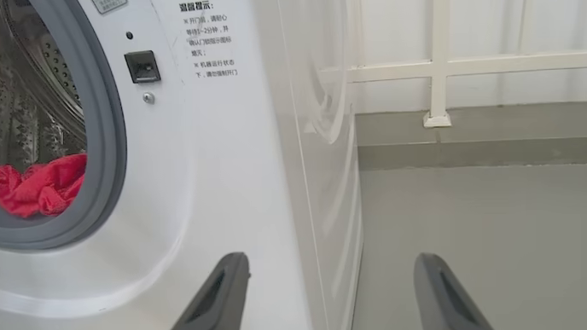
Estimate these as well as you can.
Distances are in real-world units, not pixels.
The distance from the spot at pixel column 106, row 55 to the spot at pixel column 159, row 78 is 4.4 cm.
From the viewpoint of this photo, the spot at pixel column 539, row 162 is 106.7 cm away.
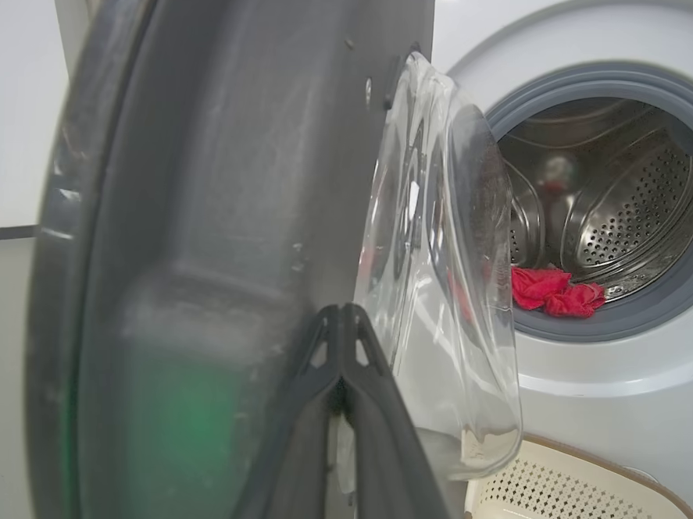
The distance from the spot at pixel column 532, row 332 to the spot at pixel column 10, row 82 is 174.8 cm.
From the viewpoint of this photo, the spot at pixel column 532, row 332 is 52.3 cm away.
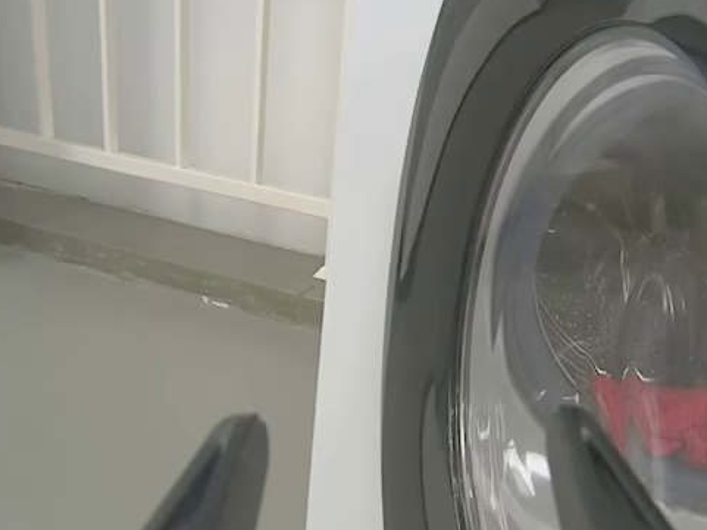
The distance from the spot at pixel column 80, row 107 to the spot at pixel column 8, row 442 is 92.6 cm.
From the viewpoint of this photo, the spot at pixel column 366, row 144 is 53.0 cm away.
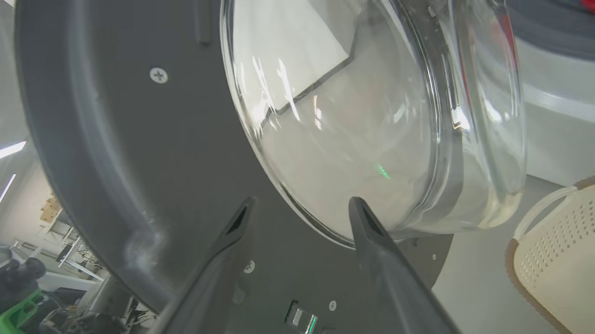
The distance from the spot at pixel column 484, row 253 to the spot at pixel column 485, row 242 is 2.9 cm.
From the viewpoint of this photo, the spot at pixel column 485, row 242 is 50.2 cm away.
